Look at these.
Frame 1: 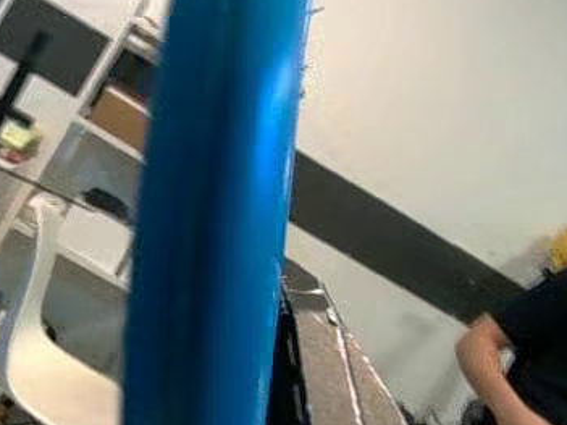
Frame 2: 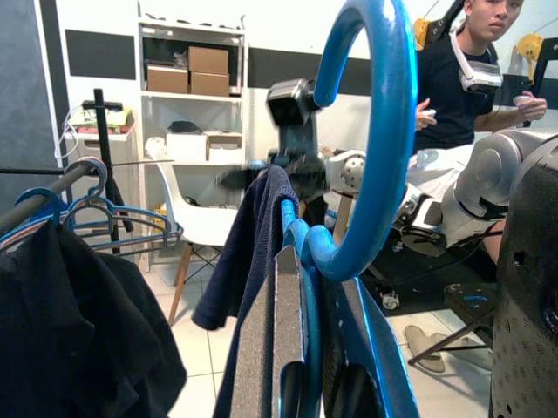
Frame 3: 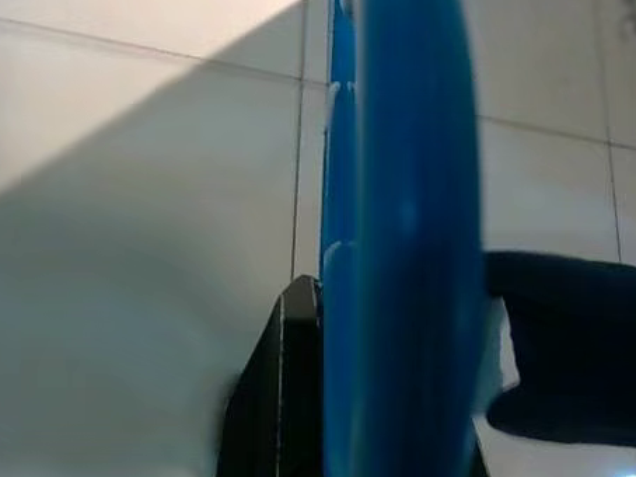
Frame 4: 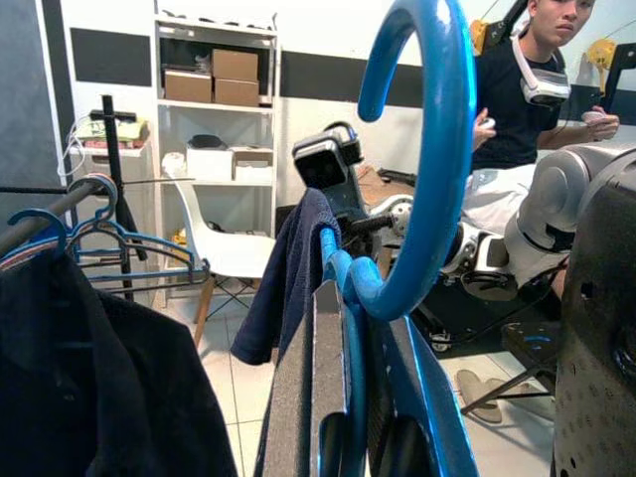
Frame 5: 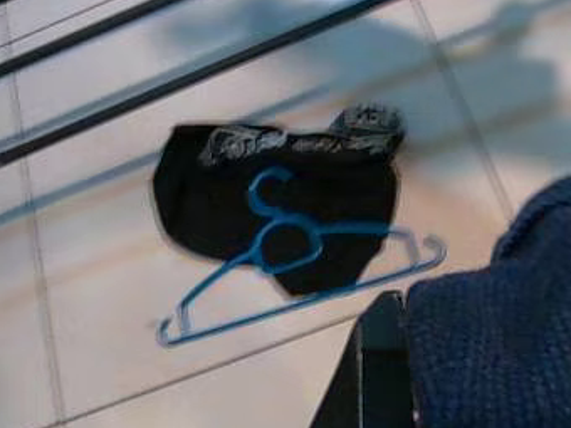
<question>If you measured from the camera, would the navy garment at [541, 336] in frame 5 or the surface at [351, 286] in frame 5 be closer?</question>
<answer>The navy garment at [541, 336] in frame 5</answer>
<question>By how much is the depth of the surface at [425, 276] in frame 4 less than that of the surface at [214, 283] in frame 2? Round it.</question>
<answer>7 in</answer>
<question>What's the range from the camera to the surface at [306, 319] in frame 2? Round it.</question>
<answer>3 in</answer>
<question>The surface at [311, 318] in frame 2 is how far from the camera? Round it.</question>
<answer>3 in</answer>
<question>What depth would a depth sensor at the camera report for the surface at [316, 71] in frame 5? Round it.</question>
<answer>33 in</answer>
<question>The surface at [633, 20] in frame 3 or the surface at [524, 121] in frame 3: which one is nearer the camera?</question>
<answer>The surface at [524, 121] in frame 3</answer>
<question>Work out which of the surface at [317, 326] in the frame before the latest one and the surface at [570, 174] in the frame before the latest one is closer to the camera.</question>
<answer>The surface at [317, 326] in the frame before the latest one</answer>
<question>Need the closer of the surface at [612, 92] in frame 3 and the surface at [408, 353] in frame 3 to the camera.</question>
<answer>The surface at [408, 353] in frame 3</answer>
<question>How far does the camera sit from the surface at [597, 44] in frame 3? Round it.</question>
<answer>39 in</answer>
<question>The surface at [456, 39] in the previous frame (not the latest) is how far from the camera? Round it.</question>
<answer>2 in</answer>
